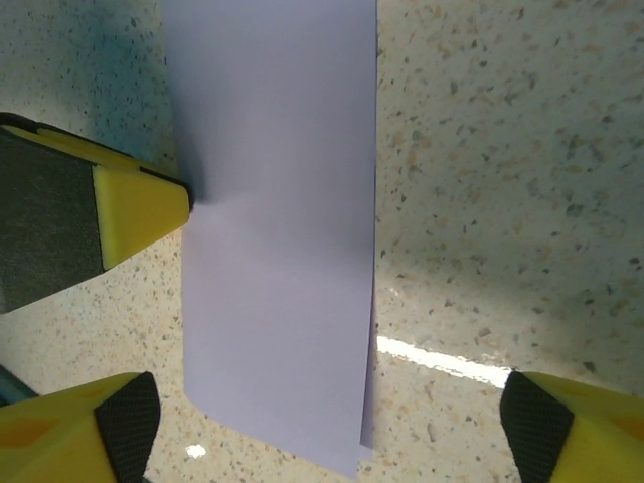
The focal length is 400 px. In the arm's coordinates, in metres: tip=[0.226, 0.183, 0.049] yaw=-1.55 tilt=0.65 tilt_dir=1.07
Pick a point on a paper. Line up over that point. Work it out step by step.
Paper: pixel (274, 75)
Where the gripper would land: (401, 334)
Error right in the image ≈ -0.048 m
Error up in the image ≈ 0.087 m
Image right, in the arm's axes = (cos(yaw), sin(yaw)) = (cos(-1.55), sin(-1.55)) = (0.021, -1.000)
Image up, in the arm's axes = (-sin(yaw), cos(yaw)) = (1.000, 0.021)
Move = error right × image right + error up × image up = -0.048 × (0.021, -1.000) + 0.087 × (1.000, 0.021) = (0.086, 0.050) m
New position = tip + move = (0.226, 0.183) + (0.086, 0.050) = (0.312, 0.233) m
Length of the move = √(0.086² + 0.050²) = 0.099 m
Lined up before the move (within 0.02 m)? 0.099 ≥ 0.02, so no
